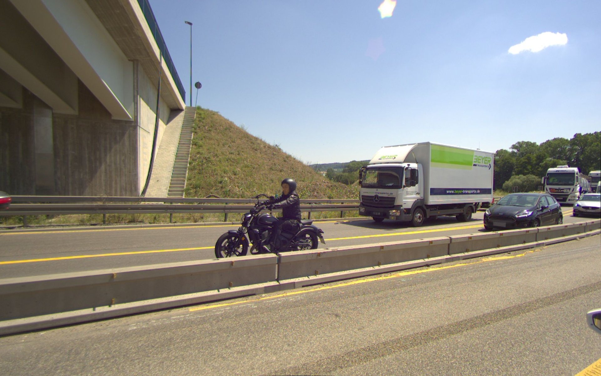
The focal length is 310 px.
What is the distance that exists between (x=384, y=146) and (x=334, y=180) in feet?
28.4

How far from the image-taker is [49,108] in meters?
13.3

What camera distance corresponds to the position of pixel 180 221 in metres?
10.5

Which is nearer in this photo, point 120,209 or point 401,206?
point 120,209

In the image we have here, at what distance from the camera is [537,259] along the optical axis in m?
6.72

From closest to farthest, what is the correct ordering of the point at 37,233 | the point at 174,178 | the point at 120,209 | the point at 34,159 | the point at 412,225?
the point at 37,233 → the point at 120,209 → the point at 412,225 → the point at 34,159 → the point at 174,178

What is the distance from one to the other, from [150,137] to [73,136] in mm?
4618

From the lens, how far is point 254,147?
23480mm

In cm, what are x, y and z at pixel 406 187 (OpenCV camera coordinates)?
(418, -12, 1237)

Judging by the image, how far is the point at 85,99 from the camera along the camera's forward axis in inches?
549

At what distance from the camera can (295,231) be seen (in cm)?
618

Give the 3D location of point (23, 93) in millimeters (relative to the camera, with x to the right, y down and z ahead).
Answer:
(-11691, -3879, 12876)

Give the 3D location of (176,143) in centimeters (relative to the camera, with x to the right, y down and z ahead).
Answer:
(-852, -301, 2075)

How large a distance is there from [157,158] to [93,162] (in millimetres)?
4776

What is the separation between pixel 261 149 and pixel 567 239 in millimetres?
18644

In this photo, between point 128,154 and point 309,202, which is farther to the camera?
point 128,154

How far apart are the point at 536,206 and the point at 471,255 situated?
6.93 metres

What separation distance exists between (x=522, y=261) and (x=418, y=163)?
6857 millimetres

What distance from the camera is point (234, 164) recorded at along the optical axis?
20453 millimetres

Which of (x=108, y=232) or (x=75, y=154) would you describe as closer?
(x=108, y=232)

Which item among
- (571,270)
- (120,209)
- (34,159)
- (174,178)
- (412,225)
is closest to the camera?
(571,270)

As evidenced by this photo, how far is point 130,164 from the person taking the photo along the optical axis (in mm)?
14900

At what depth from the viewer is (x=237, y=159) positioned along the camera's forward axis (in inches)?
830
